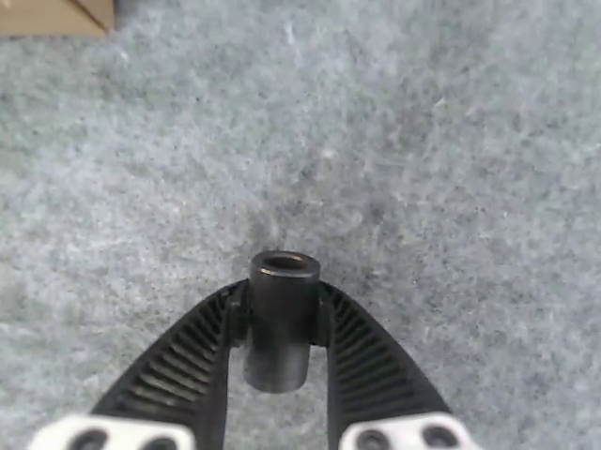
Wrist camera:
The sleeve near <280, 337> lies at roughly 0.113 m from the camera.
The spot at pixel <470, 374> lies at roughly 0.140 m from the camera.
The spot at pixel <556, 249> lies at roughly 0.134 m from the camera.
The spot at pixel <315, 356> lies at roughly 0.137 m from the camera.
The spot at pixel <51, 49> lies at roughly 0.121 m from the camera.
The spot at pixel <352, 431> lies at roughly 0.073 m from the camera.
